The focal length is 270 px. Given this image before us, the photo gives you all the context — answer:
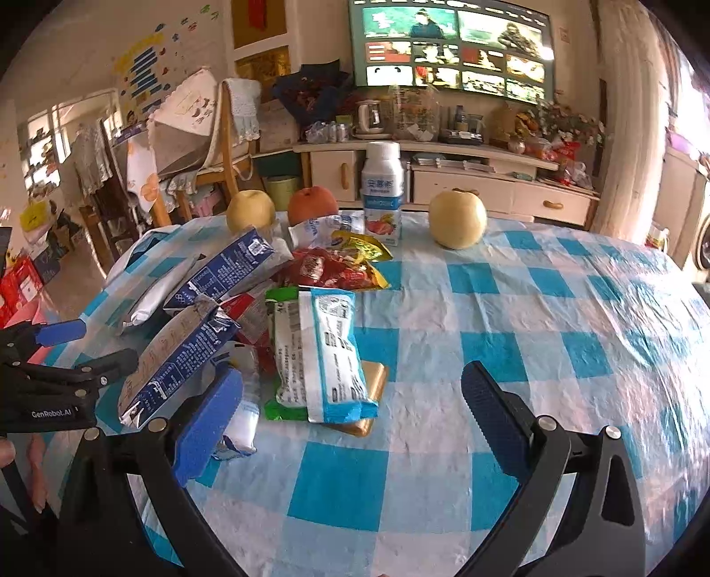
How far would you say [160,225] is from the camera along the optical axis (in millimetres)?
1223

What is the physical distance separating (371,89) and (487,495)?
5.513 feet

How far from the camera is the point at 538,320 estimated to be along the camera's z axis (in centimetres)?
22.8

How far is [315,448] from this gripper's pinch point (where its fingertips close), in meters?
0.08

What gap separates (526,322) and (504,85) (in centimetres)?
157.6

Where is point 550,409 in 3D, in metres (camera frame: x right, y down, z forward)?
(0.156, 0.093, 0.154)

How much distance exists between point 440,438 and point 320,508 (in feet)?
0.30

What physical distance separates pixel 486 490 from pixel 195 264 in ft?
1.12

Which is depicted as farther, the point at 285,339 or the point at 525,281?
the point at 525,281

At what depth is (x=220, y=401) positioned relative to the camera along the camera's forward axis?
86 mm

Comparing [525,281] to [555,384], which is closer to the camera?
[555,384]

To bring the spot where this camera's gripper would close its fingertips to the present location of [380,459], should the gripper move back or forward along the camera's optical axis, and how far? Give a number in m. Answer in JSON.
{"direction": "forward", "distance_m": 0.020}

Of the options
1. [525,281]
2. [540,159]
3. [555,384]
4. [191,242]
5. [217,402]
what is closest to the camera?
[217,402]

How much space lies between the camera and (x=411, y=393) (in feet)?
0.61

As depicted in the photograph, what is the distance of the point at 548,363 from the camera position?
18.7cm

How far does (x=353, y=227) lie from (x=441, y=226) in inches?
4.48

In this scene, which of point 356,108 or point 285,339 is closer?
point 285,339

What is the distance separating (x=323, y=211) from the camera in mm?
371

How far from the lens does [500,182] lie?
3.859ft

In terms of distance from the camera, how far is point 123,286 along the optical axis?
13.10 inches

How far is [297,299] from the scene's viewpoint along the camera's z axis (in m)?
0.21

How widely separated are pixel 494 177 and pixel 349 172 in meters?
0.76

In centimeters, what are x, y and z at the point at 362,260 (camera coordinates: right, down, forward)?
(1.2, -3.1, 28.1)

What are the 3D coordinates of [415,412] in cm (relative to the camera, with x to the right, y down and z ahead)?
(4.6, 8.7, 17.5)

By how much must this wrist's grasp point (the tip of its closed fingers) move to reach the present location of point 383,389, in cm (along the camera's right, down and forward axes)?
(2.3, 3.8, 6.4)

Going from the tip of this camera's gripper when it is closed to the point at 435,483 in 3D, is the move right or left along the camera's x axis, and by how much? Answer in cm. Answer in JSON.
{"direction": "right", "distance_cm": 5.1}

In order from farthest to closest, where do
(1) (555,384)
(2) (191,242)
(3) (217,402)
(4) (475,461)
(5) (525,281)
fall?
(2) (191,242), (5) (525,281), (1) (555,384), (4) (475,461), (3) (217,402)
